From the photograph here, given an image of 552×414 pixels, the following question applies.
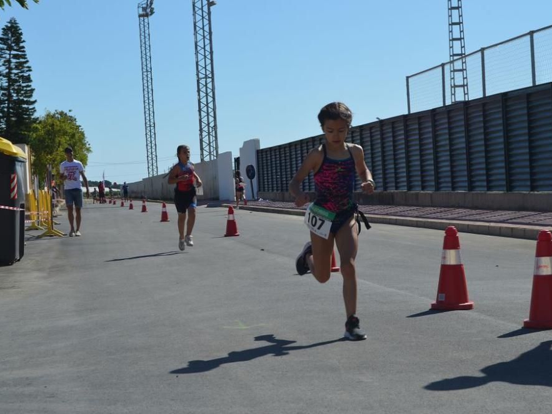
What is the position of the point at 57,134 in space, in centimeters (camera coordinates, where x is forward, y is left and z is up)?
(7312, 1870, 622)

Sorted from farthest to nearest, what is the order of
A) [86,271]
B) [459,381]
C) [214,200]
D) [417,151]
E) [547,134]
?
[214,200] > [417,151] > [547,134] > [86,271] > [459,381]

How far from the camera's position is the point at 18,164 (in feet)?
44.3

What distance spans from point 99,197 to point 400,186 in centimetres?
4570

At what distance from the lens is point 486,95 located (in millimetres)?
21249

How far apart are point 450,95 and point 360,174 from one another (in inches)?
707

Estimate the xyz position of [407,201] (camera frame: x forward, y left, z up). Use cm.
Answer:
(2790, -431, 19)

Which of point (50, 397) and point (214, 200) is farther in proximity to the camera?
point (214, 200)

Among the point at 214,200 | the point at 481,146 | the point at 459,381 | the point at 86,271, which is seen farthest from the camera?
the point at 214,200

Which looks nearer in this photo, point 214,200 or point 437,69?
point 437,69

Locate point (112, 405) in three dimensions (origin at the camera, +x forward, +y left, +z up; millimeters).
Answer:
(4603, 878, -1068)

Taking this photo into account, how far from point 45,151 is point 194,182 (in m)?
60.8

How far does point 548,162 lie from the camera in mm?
19321

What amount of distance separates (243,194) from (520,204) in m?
21.3

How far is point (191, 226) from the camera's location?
15.0 metres

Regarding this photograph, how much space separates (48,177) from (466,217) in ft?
199

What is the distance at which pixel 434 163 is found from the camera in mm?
25721

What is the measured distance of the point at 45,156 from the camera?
72.6 meters

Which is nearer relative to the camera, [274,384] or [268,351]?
[274,384]

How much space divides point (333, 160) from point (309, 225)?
523 mm

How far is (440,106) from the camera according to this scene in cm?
2463

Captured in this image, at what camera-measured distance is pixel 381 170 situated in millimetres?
30337

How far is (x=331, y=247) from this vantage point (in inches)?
257
